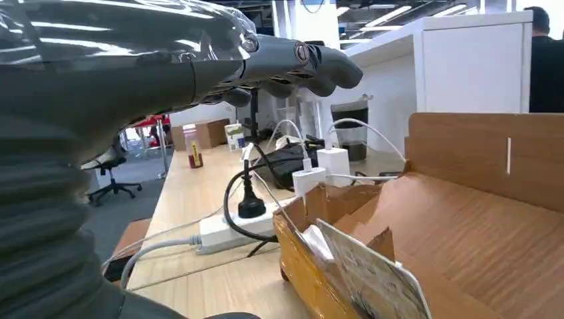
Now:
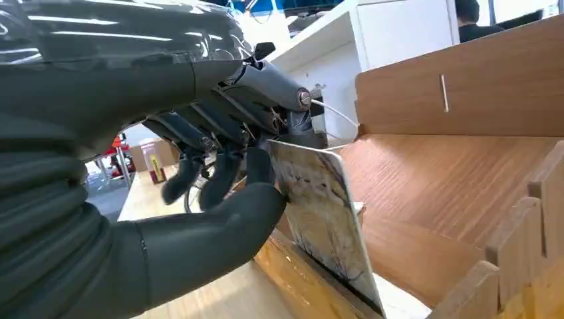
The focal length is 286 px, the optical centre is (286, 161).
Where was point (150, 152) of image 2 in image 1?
[191, 137]
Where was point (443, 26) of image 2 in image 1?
[512, 56]
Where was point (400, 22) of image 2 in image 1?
[466, 50]
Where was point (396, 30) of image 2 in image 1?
[459, 58]
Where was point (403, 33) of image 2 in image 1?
[466, 62]
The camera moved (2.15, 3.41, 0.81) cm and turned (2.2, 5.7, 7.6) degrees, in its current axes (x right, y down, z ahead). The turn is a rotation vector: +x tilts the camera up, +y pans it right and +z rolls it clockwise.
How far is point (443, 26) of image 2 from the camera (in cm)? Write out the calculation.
Same point in image 1: (512, 56)
Lens distortion: small
Without the rotation = (512, 56) rotated by (-2.2, -5.7, -7.6) degrees = (453, 50)
Parallax in y = 50 − 26 = 24 px
Pixels from centre = 50 − 161 = -111 px
Depth = (focal length × move down − pixels from centre × move ahead) / parallax = (286 × 3.41 − (-111) × 0.81) / 24 = (975.26 − (-89.91)) / 24 = 1065.17 / 24 = 44.4 cm
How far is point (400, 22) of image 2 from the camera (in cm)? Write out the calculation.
Same point in image 1: (466, 50)
Lens distortion: small
Without the rotation = (466, 50) rotated by (-2.2, -5.7, -7.6) degrees = (412, 48)
Parallax in y = 48 − 22 = 26 px
Pixels from centre = 48 − 161 = -113 px
Depth = (focal length × move down − pixels from centre × move ahead) / parallax = (286 × 3.41 − (-113) × 0.81) / 26 = (975.26 − (-91.53)) / 26 = 1066.79 / 26 = 41.0 cm
